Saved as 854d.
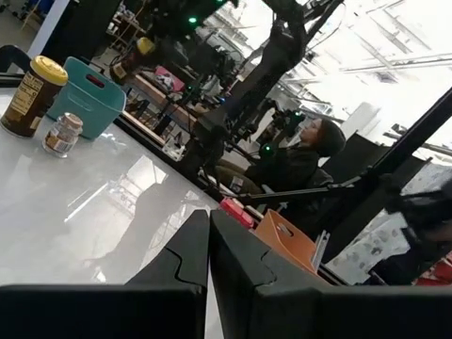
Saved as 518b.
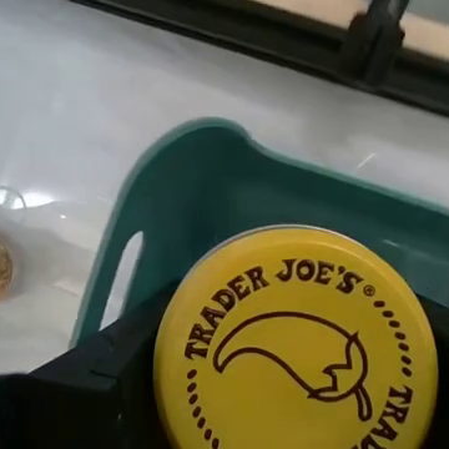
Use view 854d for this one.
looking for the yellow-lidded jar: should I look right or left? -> left
